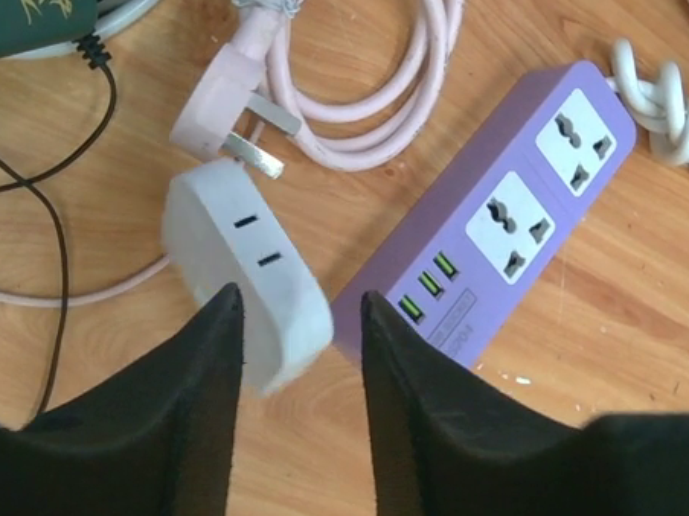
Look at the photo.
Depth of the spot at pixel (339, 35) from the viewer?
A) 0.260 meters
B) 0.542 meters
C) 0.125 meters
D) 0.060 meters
A
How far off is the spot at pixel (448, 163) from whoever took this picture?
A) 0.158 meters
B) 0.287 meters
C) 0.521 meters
B
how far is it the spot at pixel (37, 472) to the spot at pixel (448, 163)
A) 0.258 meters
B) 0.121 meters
A
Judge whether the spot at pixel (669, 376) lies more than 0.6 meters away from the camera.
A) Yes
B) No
B
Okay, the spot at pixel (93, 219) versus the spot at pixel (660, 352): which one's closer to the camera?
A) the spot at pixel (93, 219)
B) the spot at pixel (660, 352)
A
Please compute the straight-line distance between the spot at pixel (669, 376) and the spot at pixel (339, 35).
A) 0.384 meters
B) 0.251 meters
B
